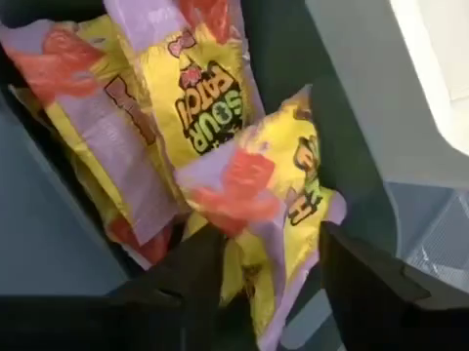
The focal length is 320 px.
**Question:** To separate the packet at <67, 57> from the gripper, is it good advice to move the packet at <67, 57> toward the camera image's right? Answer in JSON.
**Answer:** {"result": "no"}

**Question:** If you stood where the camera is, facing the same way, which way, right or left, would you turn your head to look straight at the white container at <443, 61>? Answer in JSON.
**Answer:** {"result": "right"}

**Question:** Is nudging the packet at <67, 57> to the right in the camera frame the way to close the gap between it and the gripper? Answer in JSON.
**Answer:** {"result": "yes"}

